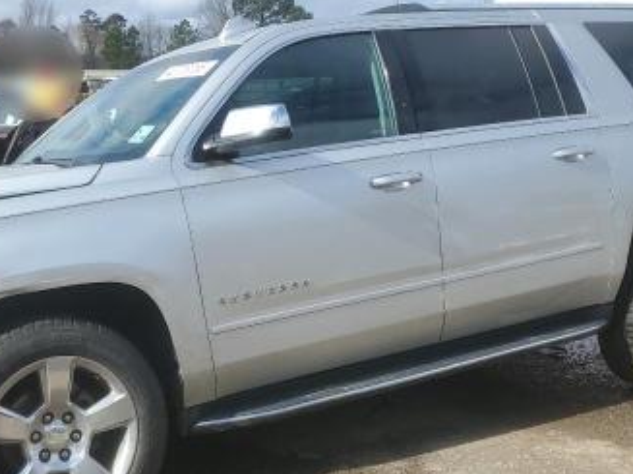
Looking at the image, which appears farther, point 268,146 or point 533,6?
point 533,6

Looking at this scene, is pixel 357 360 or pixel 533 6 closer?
pixel 357 360

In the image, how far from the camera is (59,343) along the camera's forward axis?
3.43 meters

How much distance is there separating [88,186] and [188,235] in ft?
1.33

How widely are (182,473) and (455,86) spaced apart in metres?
2.11

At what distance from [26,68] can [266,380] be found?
425cm

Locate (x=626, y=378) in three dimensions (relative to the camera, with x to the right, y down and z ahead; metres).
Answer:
(1.60, 0.74, 5.40)

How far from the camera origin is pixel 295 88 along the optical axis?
423 centimetres

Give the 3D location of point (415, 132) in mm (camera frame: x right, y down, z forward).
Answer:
(415, -443, 4419)

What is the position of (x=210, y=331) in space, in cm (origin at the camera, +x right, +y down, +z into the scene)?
(-40, 35, 376)

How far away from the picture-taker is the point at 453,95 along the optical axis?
15.2 ft

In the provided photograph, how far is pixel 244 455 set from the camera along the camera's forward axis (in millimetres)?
4612

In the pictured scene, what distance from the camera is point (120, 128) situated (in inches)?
167

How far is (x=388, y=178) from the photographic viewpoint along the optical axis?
4.22 meters

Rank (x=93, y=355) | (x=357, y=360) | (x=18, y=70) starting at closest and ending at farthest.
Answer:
(x=93, y=355)
(x=357, y=360)
(x=18, y=70)

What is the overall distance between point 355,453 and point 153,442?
1241mm

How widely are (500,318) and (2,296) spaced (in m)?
2.34

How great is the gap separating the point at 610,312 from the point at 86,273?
283 centimetres

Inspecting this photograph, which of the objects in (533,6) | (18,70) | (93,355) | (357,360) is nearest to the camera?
(93,355)

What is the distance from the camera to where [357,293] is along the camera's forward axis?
13.6 feet

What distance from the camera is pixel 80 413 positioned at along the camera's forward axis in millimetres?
3530

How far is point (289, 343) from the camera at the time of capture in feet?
13.1
